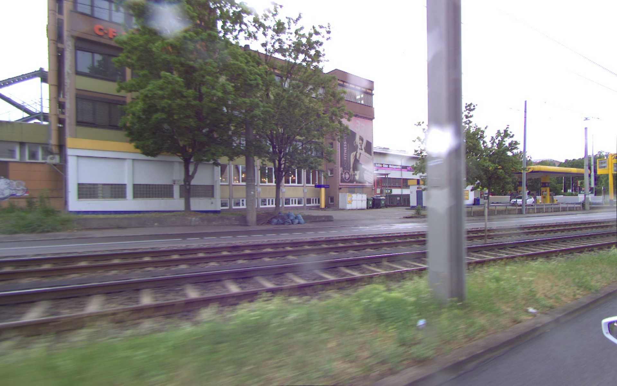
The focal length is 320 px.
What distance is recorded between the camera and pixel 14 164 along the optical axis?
2147 centimetres

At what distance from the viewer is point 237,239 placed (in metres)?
11.0

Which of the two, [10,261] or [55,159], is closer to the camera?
[10,261]

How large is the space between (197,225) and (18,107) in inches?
895

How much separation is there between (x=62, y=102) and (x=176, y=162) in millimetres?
8404

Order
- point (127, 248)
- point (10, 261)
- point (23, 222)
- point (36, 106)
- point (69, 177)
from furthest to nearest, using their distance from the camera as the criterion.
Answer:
point (36, 106) > point (69, 177) > point (23, 222) > point (127, 248) > point (10, 261)

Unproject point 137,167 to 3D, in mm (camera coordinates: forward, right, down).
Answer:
(22352, -12251, -1908)

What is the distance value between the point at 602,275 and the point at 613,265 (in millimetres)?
1284

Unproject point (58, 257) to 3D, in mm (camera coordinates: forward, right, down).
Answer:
(7319, -5836, 1381)

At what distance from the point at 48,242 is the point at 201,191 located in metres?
13.6

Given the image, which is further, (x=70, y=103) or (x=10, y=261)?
(x=70, y=103)

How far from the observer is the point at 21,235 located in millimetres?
13740

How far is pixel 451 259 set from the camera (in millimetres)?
4175

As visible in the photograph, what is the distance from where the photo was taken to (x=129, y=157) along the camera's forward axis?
21975 millimetres

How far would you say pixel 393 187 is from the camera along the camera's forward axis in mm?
61173

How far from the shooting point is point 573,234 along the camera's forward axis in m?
12.8

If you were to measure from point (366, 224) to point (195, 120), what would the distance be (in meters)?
11.8

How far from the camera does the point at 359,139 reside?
133 feet

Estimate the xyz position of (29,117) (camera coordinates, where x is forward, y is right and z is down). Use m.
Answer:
(26.34, -23.46, -6.22)

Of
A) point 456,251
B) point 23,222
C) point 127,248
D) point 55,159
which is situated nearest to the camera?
point 456,251

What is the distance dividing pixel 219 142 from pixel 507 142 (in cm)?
2798

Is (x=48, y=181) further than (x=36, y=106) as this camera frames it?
No

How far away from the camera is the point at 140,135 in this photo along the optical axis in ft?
60.8
